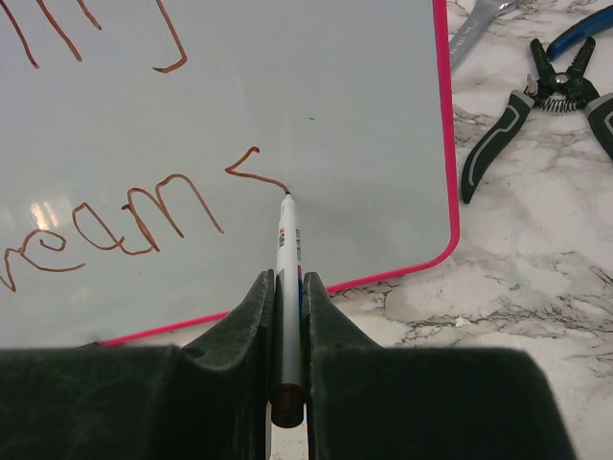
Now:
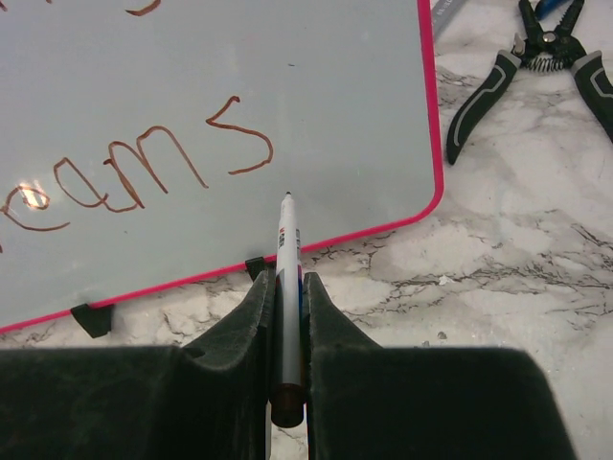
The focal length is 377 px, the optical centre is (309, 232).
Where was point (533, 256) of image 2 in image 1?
[551, 299]
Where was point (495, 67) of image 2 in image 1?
[509, 107]
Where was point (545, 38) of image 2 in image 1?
[557, 79]
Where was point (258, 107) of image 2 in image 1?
[278, 155]
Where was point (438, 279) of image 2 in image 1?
[454, 320]
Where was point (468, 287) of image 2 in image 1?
[486, 330]
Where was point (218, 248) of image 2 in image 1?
[233, 288]
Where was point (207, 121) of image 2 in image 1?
[226, 170]
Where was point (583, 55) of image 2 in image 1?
[596, 96]
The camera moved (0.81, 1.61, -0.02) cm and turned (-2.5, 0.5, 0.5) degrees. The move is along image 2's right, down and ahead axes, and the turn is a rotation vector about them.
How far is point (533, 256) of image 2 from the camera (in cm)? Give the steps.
Same point in image 1: (551, 299)
Lens distortion: small
With the camera's turn undone = (551, 299) rotated by (2.5, -0.5, -0.5) degrees = (545, 280)
Parallax in y = 280 - 256 = 24 px
Pixels from centre = 280 - 232 = 48 px
Depth = (focal length · move down - pixels from centre · move ahead) / parallax = (377 · 1.61 - 48 · (-0.02)) / 24 = (606.97 - (-0.96)) / 24 = 607.93 / 24 = 25.3 cm
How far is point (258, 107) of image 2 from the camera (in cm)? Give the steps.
Same point in image 1: (278, 155)
Lens distortion: small
With the camera's turn undone = (278, 155) rotated by (2.5, -0.5, -0.5) degrees = (274, 138)
Parallax in y = 138 - 107 = 31 px
Pixels from centre = 138 - 232 = -94 px
Depth = (focal length · move down - pixels from centre · move ahead) / parallax = (377 · 1.61 - (-94) · (-0.02)) / 31 = (606.97 - 1.88) / 31 = 605.09 / 31 = 19.5 cm
